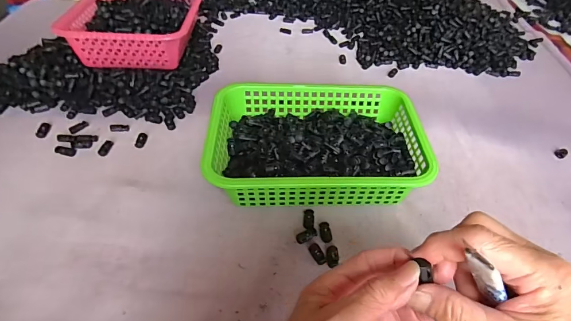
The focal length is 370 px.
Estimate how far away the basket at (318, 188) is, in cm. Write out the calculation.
Edge pixels: (201, 154), (435, 154)
True size ≈ 34.6 cm
Size in the image = 435 - 201 = 234 px
Depth = focal length × true size / size in the image = 370 × 34.6 / 234 = 54.7 cm
